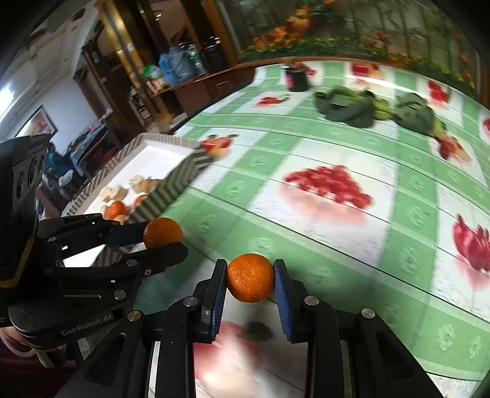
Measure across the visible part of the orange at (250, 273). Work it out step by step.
Real size ≈ 3.0 cm
Endpoints: (250, 253), (250, 302)
Size in pixels = 302 - 253 = 49 px
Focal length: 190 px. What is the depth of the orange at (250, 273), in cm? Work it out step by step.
Depth = focal length · real size / size in pixels = 190 · 3.0 / 49 = 11.6 cm
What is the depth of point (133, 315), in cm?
6.5
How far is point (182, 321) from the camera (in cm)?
6.6
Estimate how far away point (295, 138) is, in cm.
24.5
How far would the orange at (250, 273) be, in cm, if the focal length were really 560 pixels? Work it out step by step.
Depth = focal length · real size / size in pixels = 560 · 3.0 / 49 = 34.3 cm
